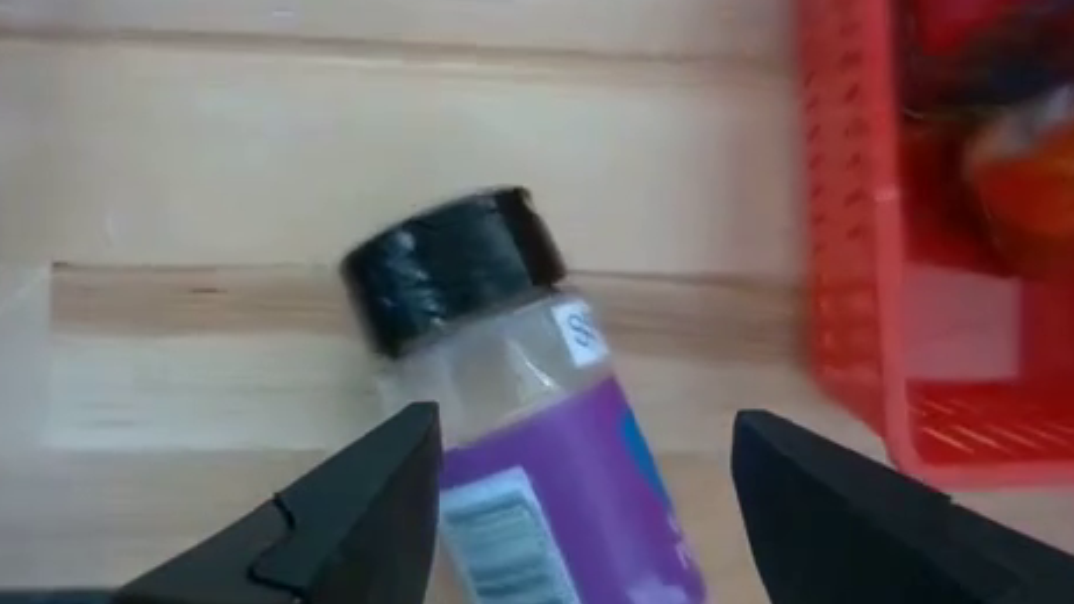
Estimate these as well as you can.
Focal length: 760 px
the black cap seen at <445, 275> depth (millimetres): 143
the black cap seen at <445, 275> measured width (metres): 0.023
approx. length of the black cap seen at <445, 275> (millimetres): 41
